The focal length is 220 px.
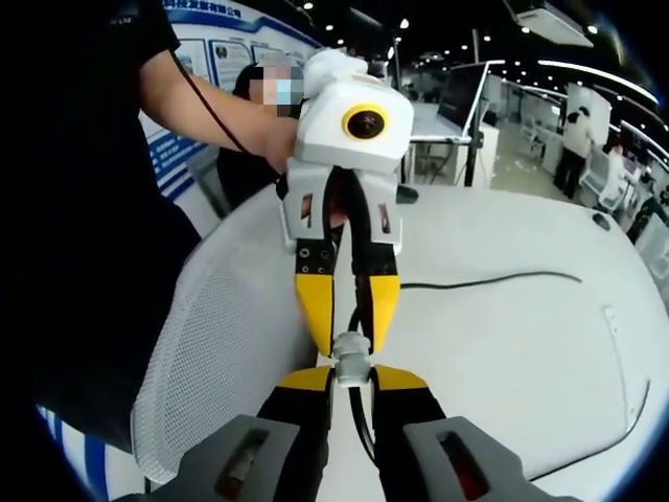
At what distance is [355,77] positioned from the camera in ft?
0.33

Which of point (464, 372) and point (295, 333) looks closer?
point (464, 372)

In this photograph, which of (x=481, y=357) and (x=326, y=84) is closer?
(x=326, y=84)

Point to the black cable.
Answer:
[360,418]

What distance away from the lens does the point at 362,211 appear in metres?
0.15

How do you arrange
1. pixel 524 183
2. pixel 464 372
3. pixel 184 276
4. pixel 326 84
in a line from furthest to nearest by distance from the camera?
pixel 524 183 → pixel 464 372 → pixel 184 276 → pixel 326 84

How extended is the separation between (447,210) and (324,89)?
0.46 metres

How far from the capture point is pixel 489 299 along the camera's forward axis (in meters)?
0.30

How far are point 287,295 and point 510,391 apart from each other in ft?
1.15

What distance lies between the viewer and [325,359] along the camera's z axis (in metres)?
0.27

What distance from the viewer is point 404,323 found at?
0.29m

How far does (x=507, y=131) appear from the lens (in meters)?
3.15

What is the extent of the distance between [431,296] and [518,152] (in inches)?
176.88

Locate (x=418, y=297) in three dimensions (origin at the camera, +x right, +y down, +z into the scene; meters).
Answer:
(0.114, 0.058, 0.323)

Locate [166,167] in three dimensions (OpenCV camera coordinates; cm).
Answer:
(-112.4, -58.3, 96.9)

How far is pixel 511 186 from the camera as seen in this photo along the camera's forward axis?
1986 millimetres

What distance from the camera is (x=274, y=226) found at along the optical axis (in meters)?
0.33

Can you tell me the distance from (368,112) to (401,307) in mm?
269
